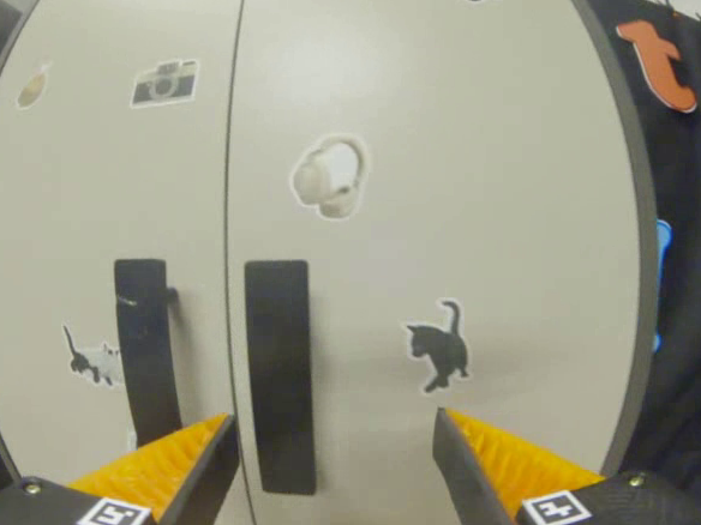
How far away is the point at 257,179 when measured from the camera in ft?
0.67

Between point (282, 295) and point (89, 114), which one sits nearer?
point (282, 295)

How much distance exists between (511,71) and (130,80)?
253 mm

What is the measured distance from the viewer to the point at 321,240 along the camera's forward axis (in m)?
0.20

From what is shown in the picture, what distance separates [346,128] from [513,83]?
112mm

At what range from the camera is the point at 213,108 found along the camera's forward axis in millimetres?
204

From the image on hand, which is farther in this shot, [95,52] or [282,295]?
[95,52]

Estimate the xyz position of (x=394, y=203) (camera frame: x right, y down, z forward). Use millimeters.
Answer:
(24, -36, 202)

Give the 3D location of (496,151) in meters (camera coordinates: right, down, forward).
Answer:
(0.084, -0.071, 0.201)

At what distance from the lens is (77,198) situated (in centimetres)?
20.4

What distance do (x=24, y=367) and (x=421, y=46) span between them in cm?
38.5

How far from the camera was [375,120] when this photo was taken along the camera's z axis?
0.20 meters

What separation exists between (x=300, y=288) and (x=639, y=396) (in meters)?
0.24

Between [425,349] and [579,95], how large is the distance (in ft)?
0.69

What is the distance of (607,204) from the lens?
19.8 centimetres

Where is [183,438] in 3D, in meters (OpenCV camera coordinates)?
(-0.062, 0.075, 0.121)

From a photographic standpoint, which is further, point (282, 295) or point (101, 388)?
point (101, 388)

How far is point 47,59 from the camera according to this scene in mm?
204

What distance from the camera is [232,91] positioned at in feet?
0.67

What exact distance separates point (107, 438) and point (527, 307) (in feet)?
0.97

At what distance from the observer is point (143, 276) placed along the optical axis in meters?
0.17
